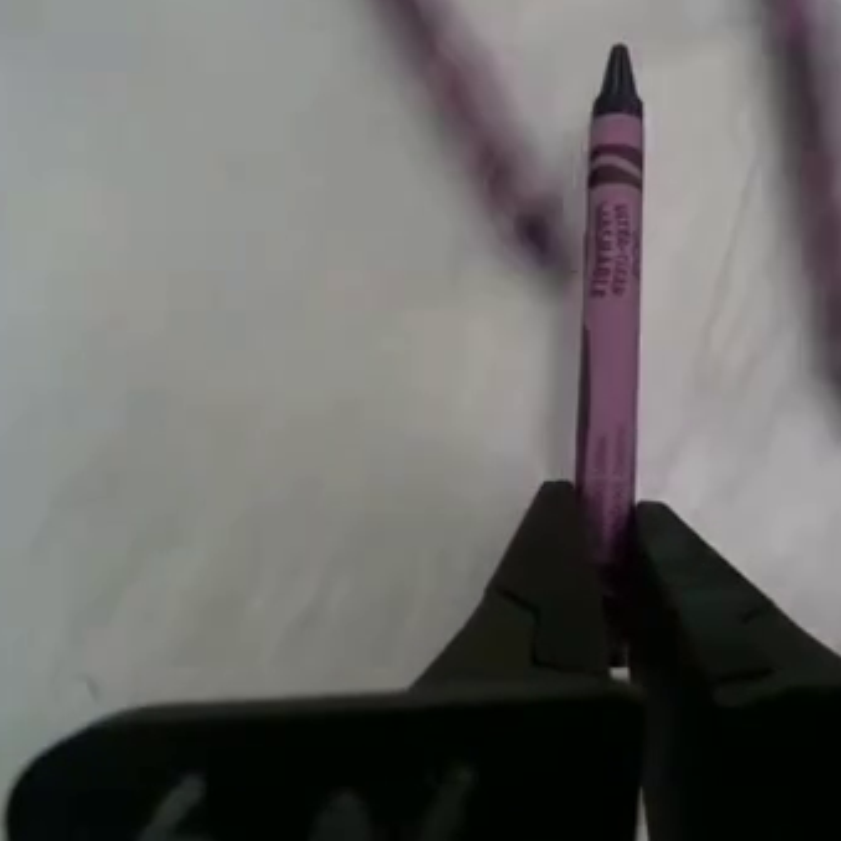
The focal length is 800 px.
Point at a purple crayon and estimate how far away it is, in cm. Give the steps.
Pixel: (450, 60)
Edges: (442, 120), (500, 87)
Apparent span = √((500 - 442)² + (120 - 87)²) = 67 px
Real span ≈ 1.2 cm
Depth = focal length · real span / apparent span = 800 · 1.2 / 67 = 14.3 cm
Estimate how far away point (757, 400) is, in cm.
13.6
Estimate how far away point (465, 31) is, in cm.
14.3
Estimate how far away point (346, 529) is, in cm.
12.7
